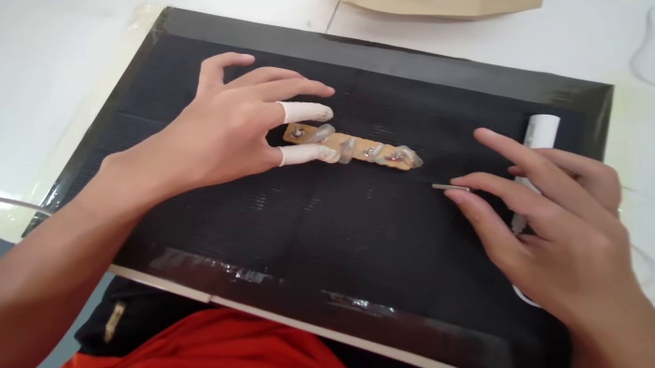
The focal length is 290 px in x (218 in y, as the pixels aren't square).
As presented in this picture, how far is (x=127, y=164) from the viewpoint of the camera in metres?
0.16

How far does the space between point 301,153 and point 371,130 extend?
3.54 inches

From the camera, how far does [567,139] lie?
0.28m

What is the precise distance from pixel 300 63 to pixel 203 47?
105 mm

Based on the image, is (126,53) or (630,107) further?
(630,107)

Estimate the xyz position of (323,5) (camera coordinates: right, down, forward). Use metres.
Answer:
(0.000, -0.244, 0.257)

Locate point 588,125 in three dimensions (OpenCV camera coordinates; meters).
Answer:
(0.228, -0.071, 0.284)

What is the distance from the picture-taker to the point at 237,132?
16.0 centimetres

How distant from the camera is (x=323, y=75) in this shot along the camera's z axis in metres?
0.26

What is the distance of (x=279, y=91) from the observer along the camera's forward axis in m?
0.18

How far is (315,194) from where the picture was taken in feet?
0.86

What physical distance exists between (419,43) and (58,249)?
1.165ft

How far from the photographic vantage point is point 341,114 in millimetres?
264

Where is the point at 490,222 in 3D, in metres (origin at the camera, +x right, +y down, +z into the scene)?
(0.105, 0.029, 0.223)

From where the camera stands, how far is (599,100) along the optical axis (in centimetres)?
28.3

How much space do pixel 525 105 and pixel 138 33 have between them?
0.39 metres

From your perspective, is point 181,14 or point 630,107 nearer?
point 181,14

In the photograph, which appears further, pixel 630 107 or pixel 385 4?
pixel 630 107

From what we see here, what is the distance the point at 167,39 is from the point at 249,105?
200 mm

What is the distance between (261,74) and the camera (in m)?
0.18

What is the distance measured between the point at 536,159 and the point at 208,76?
22.5cm
